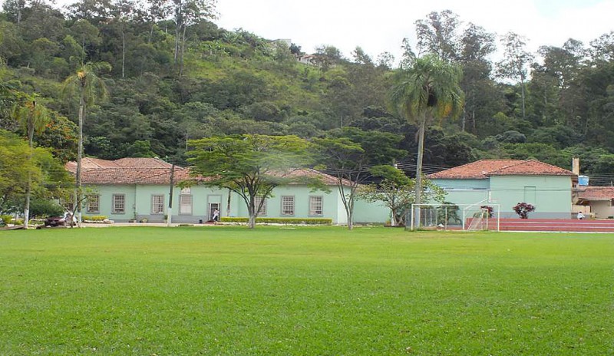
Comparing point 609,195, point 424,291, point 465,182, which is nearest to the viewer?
point 424,291

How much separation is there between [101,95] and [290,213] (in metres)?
14.8

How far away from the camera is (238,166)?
3272 cm

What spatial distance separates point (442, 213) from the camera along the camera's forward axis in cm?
3541

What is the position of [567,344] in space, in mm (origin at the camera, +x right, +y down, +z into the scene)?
(2792, 1789, 6922)

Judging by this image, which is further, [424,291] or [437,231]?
[437,231]

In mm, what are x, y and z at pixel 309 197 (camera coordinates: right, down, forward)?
(185, 1349, 44531)

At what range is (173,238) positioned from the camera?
77.1ft

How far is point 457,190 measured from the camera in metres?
42.2

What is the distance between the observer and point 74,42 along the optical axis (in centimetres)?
7938

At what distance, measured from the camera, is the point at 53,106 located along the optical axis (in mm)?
62344

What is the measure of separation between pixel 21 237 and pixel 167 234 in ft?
19.0

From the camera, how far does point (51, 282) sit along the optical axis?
10367 millimetres

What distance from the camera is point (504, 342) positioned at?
7000mm

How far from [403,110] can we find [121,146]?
35.3 metres

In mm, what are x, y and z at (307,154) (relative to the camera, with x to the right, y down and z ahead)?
(20, -1238, 34156)

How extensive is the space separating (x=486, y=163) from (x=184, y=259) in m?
35.6

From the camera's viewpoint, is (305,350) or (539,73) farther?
(539,73)

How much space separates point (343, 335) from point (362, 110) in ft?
208

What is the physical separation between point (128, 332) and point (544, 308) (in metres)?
5.27

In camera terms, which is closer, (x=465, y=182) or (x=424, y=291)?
(x=424, y=291)

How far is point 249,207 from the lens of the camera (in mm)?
35531

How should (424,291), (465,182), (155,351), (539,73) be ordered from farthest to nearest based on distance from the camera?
(539,73) → (465,182) → (424,291) → (155,351)
